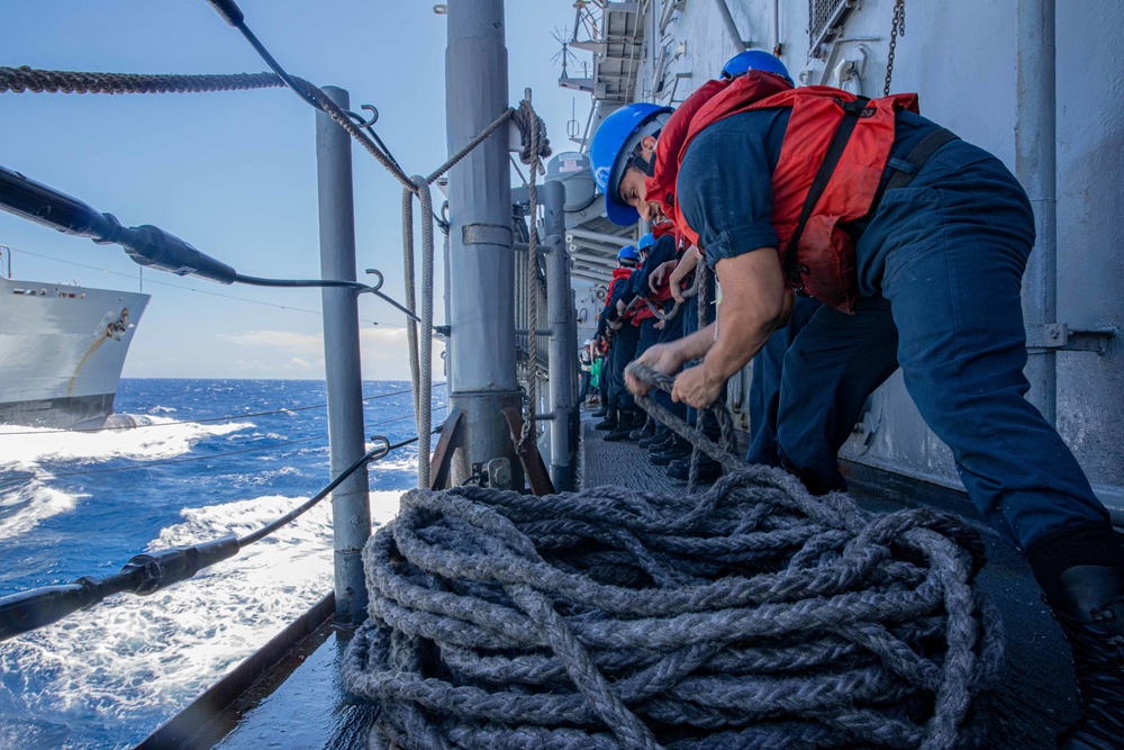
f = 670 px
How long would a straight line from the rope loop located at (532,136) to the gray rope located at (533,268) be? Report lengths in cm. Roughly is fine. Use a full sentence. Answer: From the rope loop located at (532,136) to the gray rope located at (533,268) it is 36 cm.
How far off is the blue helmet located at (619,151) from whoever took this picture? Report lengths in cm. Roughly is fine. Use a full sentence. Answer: Relative to the camera, the blue helmet located at (619,151) sits at a depth of 166 cm.
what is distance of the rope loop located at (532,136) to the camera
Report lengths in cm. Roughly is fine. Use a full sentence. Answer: Along the camera's viewing axis, the rope loop located at (532,136) is 175 cm out.
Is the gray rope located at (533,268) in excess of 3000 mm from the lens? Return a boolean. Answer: false
